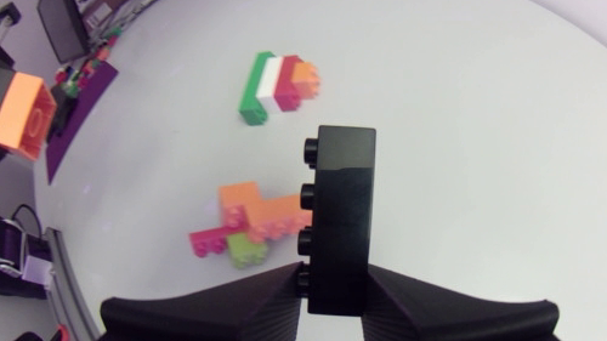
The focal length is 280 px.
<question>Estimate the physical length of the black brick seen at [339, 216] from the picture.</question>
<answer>2.9in</answer>
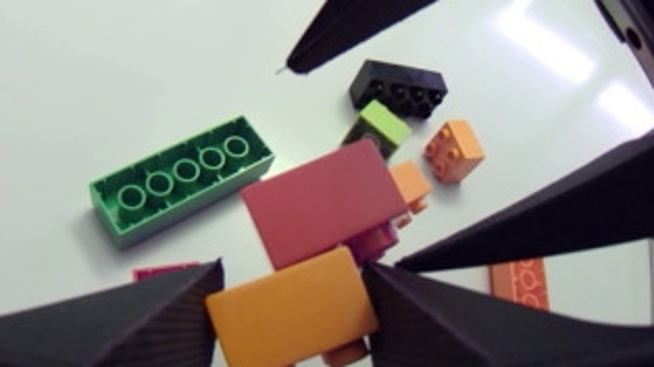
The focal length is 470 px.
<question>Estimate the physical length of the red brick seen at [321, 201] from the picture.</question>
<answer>1.2in</answer>
